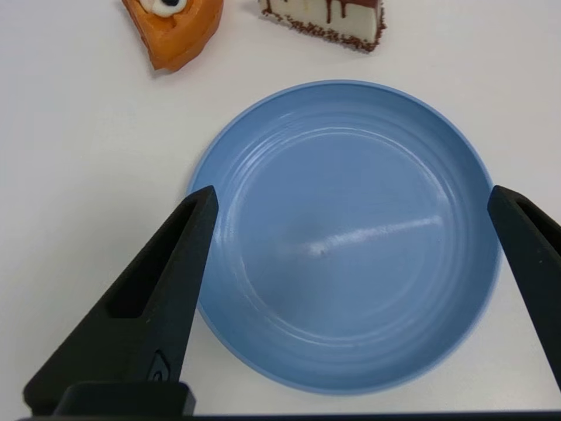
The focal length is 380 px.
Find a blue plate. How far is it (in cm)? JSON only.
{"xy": [350, 271], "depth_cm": 25.0}
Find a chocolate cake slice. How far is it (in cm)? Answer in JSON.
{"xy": [345, 21], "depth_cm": 27.6}
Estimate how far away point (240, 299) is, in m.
0.243
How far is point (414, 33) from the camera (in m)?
0.305
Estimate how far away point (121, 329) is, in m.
0.071
